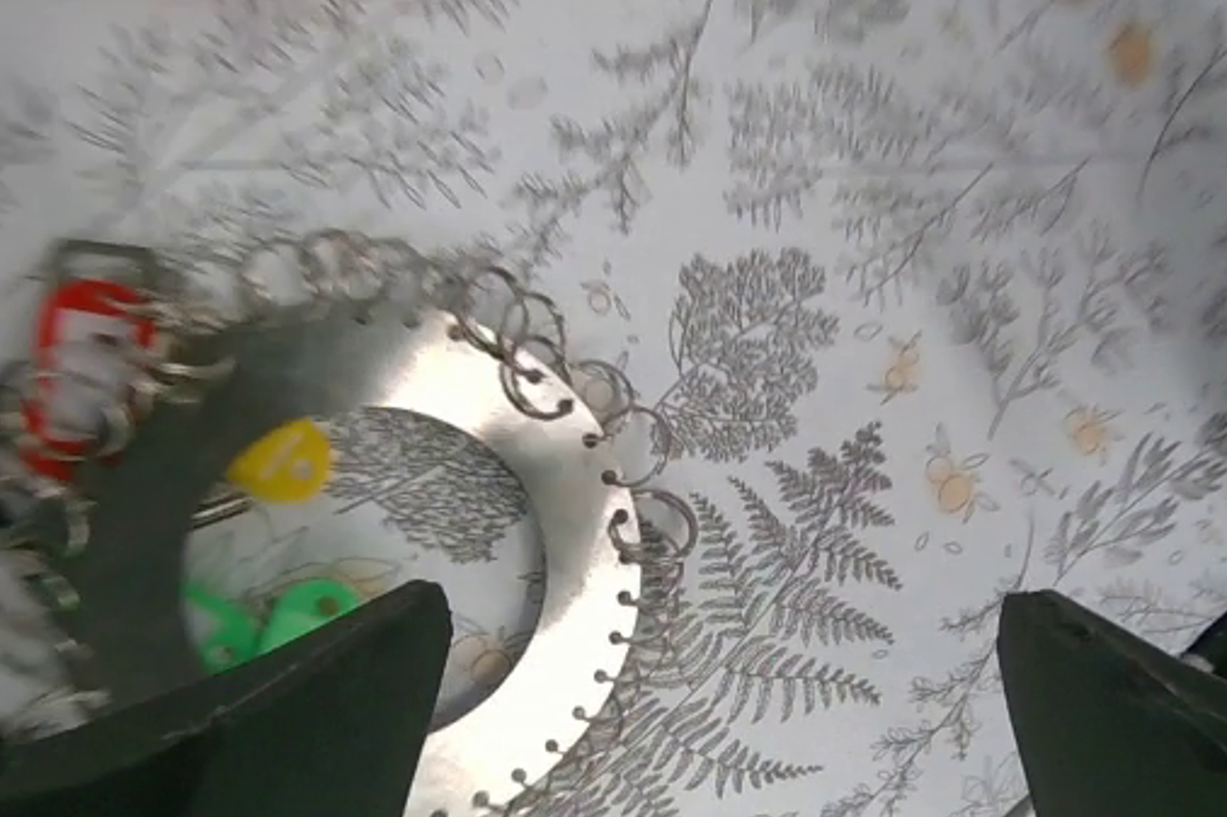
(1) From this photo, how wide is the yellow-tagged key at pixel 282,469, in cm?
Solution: 2.3cm
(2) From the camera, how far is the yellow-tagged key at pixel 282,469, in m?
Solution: 0.236m
